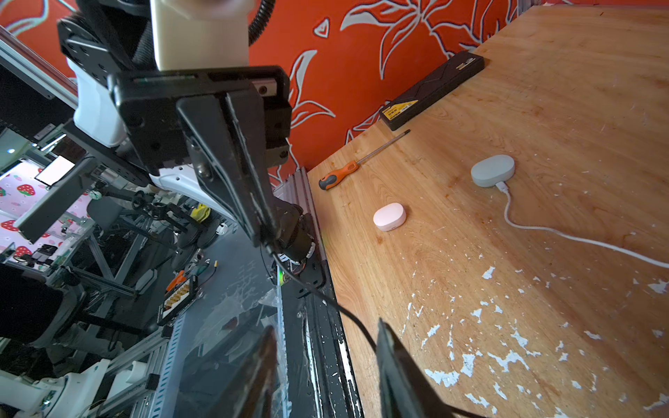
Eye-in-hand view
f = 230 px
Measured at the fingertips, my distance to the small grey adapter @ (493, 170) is 402 millimeters.
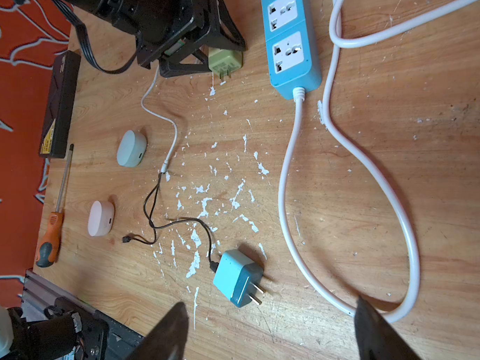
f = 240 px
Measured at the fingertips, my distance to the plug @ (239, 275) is 166 millimeters.
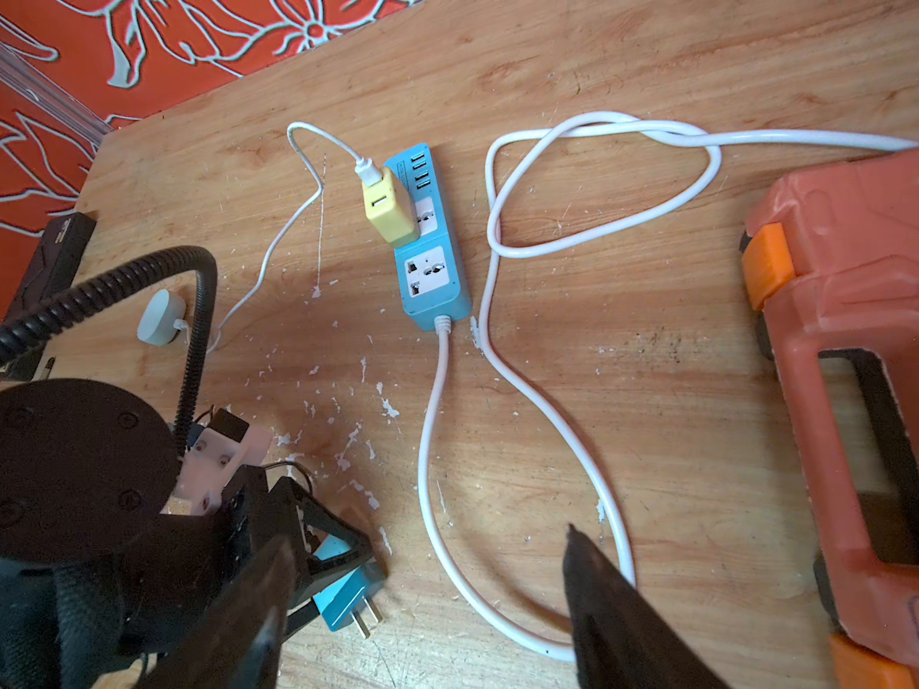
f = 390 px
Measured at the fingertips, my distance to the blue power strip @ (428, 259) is 240 millimeters.
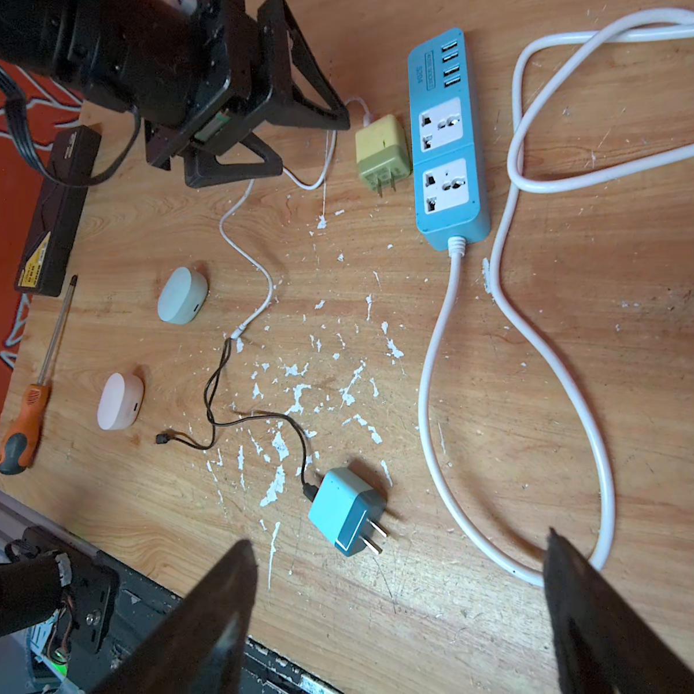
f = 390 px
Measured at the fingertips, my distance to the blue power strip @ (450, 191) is 244 millimeters.
